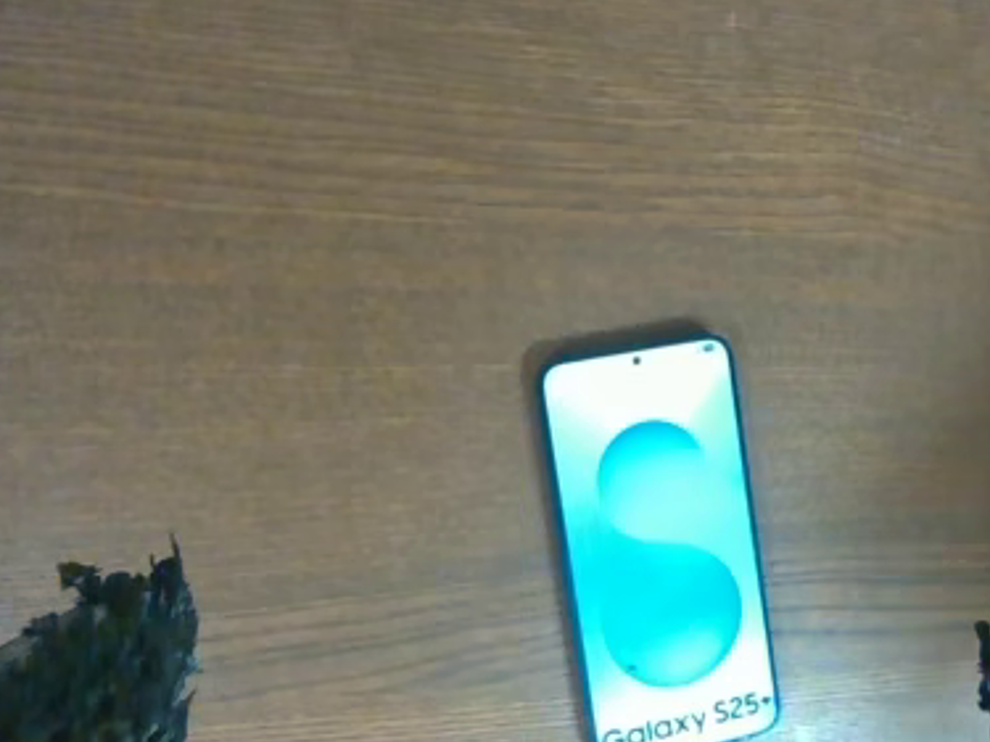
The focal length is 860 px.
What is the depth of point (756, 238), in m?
0.341
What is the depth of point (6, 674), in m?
0.068
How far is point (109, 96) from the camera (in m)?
0.283
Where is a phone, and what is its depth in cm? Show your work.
Position in the image: (637, 402)
Endpoints: (567, 567), (756, 539)
Apparent size = sqrt((756 - 567)^2 + (567 - 539)^2) = 191 px
True size ≈ 7.4 cm
Depth = focal length * true size / apparent size = 860 * 7.4 / 191 = 33.3 cm
